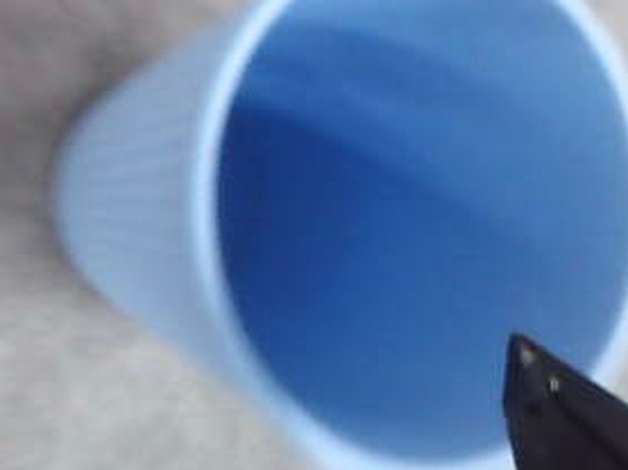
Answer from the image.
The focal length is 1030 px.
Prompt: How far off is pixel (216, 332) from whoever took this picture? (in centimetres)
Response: 12.8

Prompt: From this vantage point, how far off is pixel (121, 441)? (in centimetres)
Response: 24.8

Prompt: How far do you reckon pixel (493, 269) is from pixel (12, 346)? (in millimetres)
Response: 113

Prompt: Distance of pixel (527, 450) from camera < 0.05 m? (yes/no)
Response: no

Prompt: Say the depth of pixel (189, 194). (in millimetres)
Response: 130

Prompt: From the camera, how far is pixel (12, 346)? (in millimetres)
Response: 233

